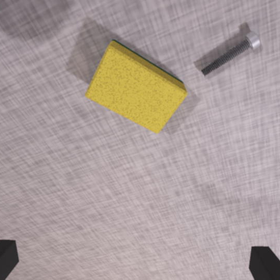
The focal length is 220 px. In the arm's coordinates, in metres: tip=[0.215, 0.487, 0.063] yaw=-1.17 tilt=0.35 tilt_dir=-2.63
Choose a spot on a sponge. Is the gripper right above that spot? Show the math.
Sponge: at (135, 87)
Spot straight below the gripper: (140, 98)
Error right in the image ≈ -0.004 m
Error up in the image ≈ 0.010 m
Image right, in the arm's axes = (cos(yaw), sin(yaw)) = (cos(-1.17), sin(-1.17)) = (0.390, -0.921)
Image up, in the arm's axes = (-sin(yaw), cos(yaw)) = (0.921, 0.390)
Move = error right × image right + error up × image up = -0.004 × (0.390, -0.921) + 0.010 × (0.921, 0.390) = (0.008, 0.008) m
Goal = tip + move = (0.215, 0.487) + (0.008, 0.008) = (0.223, 0.495) m
Distance to move = √(0.008² + 0.008²) = 0.011 m
Lined up (within 0.02 m)? 0.011 < 0.02, so yes
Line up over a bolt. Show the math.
Bolt: at (233, 52)
Spot straight below the gripper: (140, 98)
Error right in the image ≈ 0.089 m
Error up in the image ≈ 0.036 m
Image right, in the arm's axes = (cos(yaw), sin(yaw)) = (cos(-1.17), sin(-1.17)) = (0.390, -0.921)
Image up, in the arm's axes = (-sin(yaw), cos(yaw)) = (0.921, 0.390)
Move = error right × image right + error up × image up = 0.089 × (0.390, -0.921) + 0.036 × (0.921, 0.390) = (0.068, -0.068) m
Goal = tip + move = (0.215, 0.487) + (0.068, -0.068) = (0.283, 0.419) m
Distance to move = √(0.068² + (-0.068)²) = 0.096 m
Lined up before moving (within 0.02 m)? 0.096 ≥ 0.02, so no
